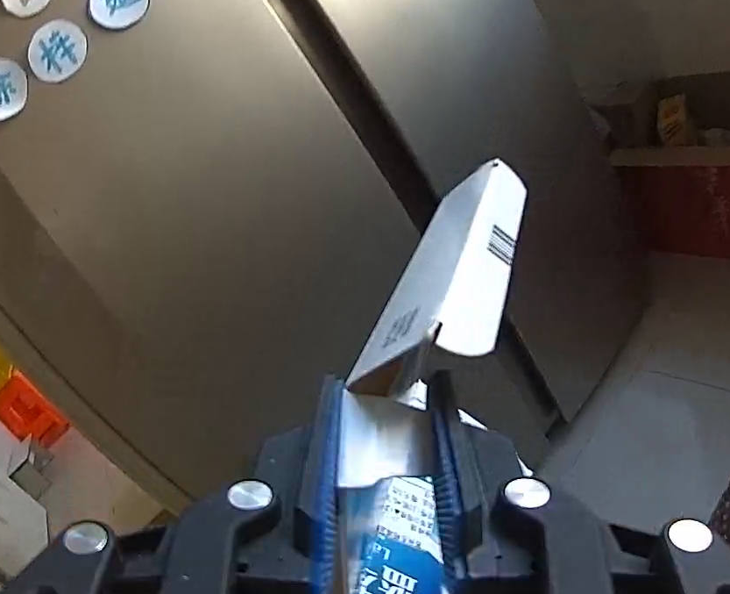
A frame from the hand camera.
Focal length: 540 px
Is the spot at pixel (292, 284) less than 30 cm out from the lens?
No.
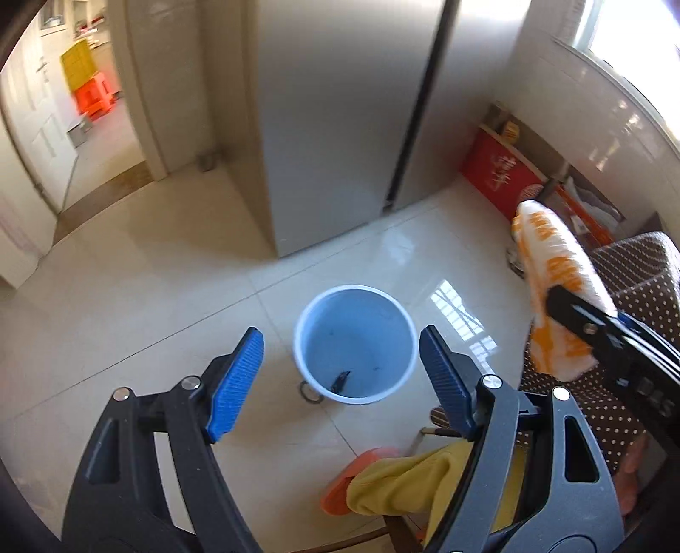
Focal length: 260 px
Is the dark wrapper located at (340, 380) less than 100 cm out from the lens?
Yes.
